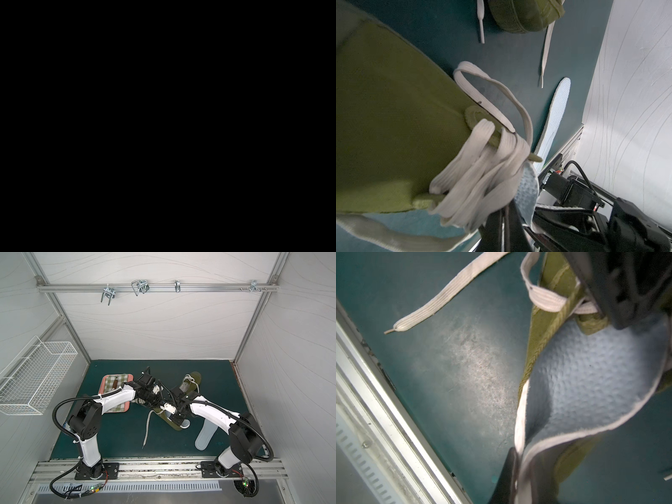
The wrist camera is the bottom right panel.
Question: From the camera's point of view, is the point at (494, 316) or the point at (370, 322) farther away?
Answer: the point at (370, 322)

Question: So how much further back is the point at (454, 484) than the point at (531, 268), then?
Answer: 7.5 cm

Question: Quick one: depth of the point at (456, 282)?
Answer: 17.5 cm

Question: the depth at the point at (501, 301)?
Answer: 16.7 cm

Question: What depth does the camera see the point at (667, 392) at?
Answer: 14.3 cm

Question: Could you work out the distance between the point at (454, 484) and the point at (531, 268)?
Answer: 29.3 cm

